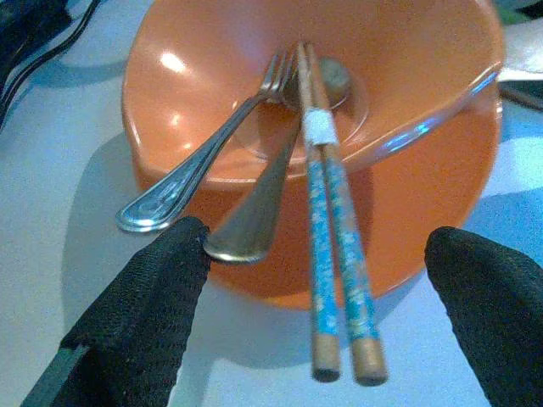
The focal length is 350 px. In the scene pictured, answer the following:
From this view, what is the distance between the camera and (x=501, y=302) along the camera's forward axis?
6.9 cm

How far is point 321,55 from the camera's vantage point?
0.752ft

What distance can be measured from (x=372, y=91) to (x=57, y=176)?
0.760ft

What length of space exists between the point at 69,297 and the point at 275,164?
163mm

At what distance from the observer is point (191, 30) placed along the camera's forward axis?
0.217 meters

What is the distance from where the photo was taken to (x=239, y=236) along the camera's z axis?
95 millimetres

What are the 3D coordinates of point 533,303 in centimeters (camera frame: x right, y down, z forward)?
(4.8, 1.8, 6.1)

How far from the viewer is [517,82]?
0.201 meters

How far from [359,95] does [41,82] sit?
0.290 meters

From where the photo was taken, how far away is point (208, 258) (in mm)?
95

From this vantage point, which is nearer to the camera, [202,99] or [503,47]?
[503,47]

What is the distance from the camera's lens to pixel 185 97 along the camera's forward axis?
0.669 feet

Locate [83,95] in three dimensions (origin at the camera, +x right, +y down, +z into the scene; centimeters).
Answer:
(-16.4, -9.4, 29.7)

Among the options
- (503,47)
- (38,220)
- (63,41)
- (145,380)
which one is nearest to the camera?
(145,380)

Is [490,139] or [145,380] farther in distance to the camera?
[490,139]

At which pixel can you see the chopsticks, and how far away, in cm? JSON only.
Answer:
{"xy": [319, 256], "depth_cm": 9.4}

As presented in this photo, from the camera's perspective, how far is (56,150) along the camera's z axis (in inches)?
10.57

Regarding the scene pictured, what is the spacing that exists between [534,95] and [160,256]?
226 mm
